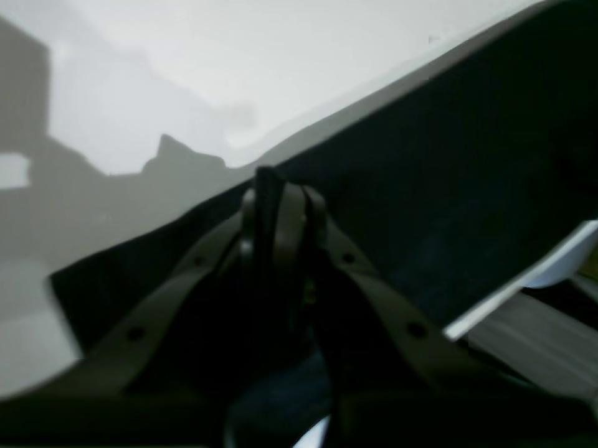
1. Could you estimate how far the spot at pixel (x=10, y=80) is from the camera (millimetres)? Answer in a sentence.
Along the camera's viewing axis, the spot at pixel (x=10, y=80) is 117 mm out.
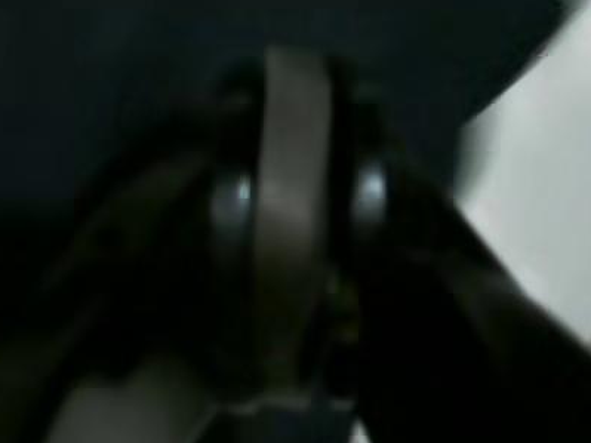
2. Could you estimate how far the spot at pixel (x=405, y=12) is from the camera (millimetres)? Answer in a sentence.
Along the camera's viewing axis, the spot at pixel (x=405, y=12) is 243 mm out.
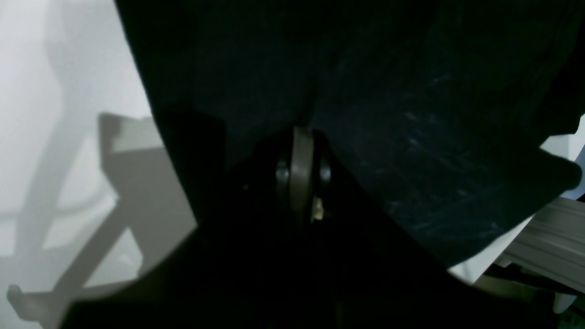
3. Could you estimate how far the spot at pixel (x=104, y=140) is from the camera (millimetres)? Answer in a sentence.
Along the camera's viewing axis, the spot at pixel (x=104, y=140) is 103 mm out.
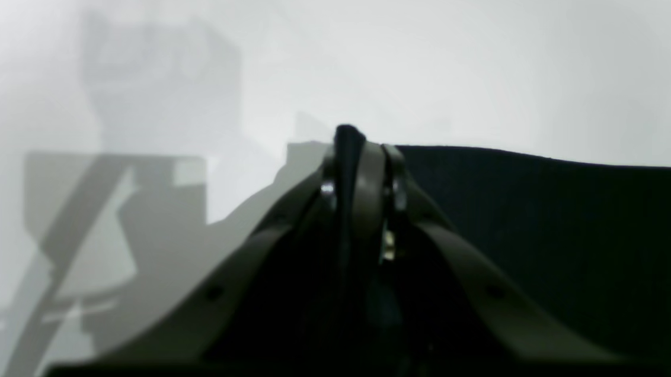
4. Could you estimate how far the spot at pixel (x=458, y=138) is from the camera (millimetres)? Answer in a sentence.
Along the camera's viewing axis, the spot at pixel (x=458, y=138) is 152 mm out.
